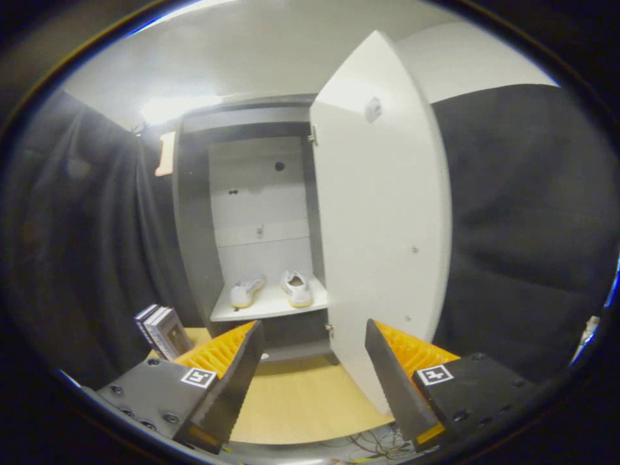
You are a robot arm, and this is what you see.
- The spot at column 403, row 303: more than 0.14 metres from the lens or not?
- Yes
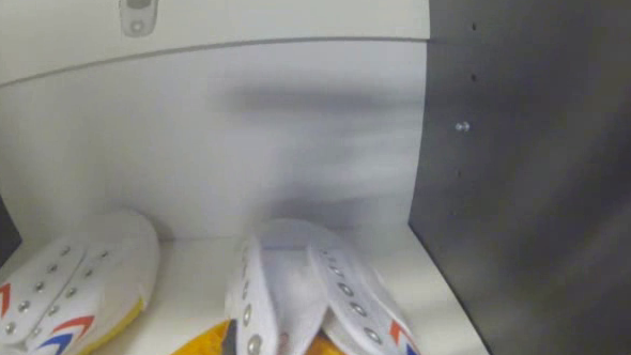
- The spot at column 504, row 8: more than 0.2 metres from the lens or not?
- No
